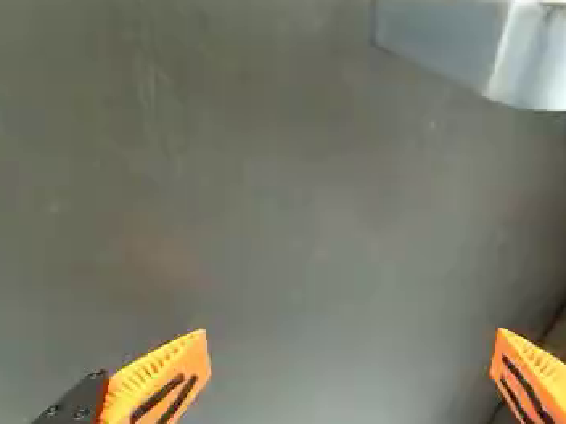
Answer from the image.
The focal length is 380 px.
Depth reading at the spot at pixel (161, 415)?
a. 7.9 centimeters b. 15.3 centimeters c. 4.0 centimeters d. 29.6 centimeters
b. 15.3 centimeters
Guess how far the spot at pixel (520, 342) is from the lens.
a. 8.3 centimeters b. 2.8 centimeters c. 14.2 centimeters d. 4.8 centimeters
c. 14.2 centimeters
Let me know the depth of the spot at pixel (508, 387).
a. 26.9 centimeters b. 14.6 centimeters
b. 14.6 centimeters
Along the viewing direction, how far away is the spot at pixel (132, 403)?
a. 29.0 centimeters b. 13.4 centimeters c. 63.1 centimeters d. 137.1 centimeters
b. 13.4 centimeters
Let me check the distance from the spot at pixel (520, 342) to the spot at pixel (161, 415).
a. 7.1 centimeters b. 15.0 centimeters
b. 15.0 centimeters
